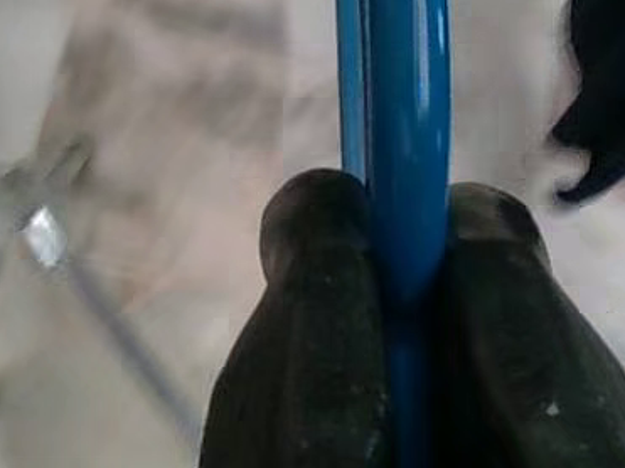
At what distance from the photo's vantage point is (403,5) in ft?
0.237

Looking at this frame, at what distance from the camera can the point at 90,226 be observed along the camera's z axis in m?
0.860

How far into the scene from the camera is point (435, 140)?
0.238ft

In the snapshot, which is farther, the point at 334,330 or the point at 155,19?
the point at 155,19

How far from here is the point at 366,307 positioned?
2.64 inches

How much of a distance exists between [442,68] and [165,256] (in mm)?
795

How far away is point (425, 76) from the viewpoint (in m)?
0.072

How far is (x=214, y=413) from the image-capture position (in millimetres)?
64

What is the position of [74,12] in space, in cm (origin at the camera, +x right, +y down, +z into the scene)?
(-33.7, -31.5, 96.4)

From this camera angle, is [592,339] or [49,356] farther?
[49,356]

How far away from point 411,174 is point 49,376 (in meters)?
0.820

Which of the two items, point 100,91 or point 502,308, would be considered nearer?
point 502,308

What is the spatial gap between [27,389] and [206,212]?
28.4cm

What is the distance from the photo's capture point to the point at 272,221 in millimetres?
85

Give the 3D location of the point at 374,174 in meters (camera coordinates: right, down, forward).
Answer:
(0.007, -0.007, 0.075)

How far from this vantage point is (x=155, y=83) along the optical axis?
0.921m

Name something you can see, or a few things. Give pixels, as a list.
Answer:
- blue hanger [405,111]
